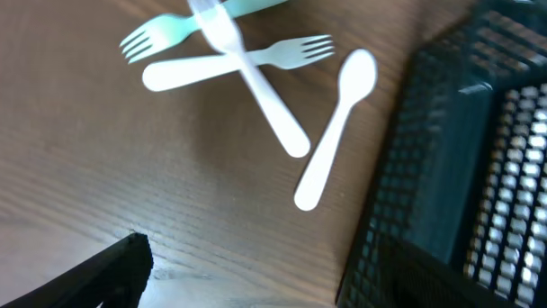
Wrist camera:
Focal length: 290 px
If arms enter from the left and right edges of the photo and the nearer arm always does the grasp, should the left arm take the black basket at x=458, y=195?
no
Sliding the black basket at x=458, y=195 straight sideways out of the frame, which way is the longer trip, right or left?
left
